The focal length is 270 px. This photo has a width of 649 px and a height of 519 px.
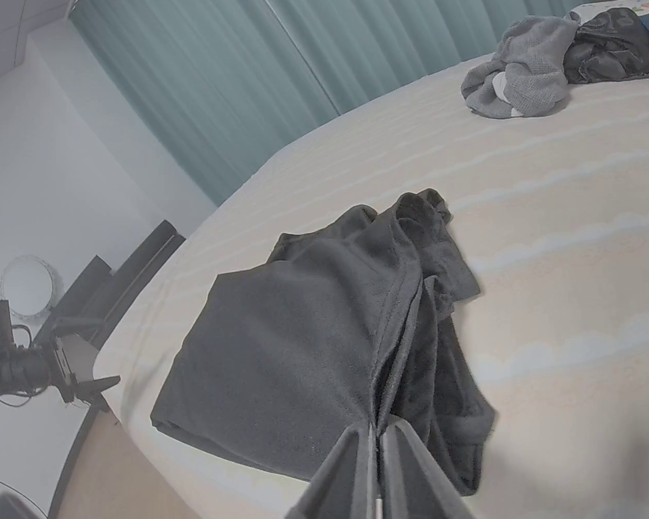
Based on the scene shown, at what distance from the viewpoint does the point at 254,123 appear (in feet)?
6.20

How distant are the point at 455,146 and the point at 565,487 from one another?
0.35 metres

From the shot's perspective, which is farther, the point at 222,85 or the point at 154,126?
the point at 154,126

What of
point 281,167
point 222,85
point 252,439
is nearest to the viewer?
point 252,439

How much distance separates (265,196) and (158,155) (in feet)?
7.36

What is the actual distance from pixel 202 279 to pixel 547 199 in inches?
21.41

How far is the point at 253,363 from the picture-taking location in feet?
0.62

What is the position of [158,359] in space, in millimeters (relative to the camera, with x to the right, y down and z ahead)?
(-264, 149, 376)

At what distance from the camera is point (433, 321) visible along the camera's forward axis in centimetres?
12.1

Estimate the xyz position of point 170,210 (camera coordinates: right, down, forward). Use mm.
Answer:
(-1409, -456, 2330)

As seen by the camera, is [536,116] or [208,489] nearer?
[208,489]

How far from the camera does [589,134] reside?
0.17m

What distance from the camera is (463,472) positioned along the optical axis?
0.08 m

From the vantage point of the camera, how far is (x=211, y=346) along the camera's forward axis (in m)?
0.24

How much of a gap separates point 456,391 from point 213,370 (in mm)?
193

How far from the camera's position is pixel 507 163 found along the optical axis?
0.717 ft

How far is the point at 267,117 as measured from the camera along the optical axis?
1.81 m

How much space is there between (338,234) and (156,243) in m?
2.44

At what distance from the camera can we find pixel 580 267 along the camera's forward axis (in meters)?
0.11

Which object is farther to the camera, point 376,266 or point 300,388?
point 376,266

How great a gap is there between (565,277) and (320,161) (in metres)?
0.62

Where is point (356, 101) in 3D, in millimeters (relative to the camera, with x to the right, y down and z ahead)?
(168, -969, 1524)

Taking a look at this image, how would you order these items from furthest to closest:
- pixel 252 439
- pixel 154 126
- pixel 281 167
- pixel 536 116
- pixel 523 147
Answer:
pixel 154 126, pixel 281 167, pixel 536 116, pixel 523 147, pixel 252 439
